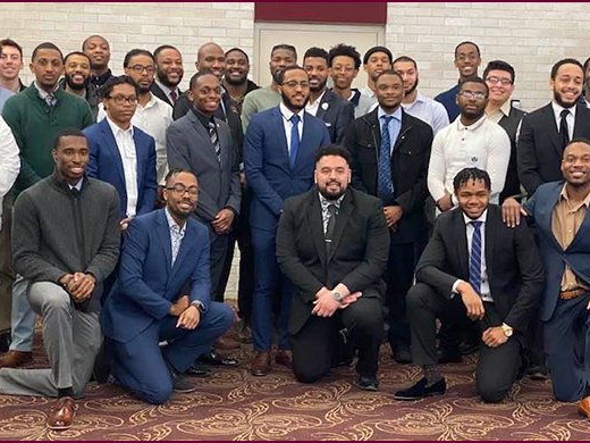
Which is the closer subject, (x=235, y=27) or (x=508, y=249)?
(x=508, y=249)

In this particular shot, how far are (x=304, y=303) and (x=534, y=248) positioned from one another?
1.28m

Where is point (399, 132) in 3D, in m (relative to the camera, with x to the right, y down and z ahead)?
(0.62, -0.53, 5.64)

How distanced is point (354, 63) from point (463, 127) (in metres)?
1.29

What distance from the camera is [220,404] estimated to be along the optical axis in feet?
15.8

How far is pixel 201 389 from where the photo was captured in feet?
16.8

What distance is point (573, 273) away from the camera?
492cm

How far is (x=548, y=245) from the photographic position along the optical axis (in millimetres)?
5027

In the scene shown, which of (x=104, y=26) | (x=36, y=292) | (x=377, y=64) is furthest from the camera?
(x=104, y=26)

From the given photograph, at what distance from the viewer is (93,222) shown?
4.91 metres

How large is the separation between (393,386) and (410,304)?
1.53ft

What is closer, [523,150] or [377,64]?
[523,150]

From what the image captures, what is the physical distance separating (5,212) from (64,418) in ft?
5.09

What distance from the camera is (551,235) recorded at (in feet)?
16.3

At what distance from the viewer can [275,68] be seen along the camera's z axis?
6.36 metres

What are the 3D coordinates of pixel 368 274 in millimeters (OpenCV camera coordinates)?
(402, 290, 5234)

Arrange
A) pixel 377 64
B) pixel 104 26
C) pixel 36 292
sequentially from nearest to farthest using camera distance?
1. pixel 36 292
2. pixel 377 64
3. pixel 104 26

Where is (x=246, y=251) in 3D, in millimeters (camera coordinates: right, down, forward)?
(-306, 191, 6064)

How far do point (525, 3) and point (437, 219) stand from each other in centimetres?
471

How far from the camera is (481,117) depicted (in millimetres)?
5409

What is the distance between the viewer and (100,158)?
5.25 m

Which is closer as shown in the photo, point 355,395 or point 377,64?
point 355,395

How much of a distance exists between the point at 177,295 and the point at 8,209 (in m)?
1.15
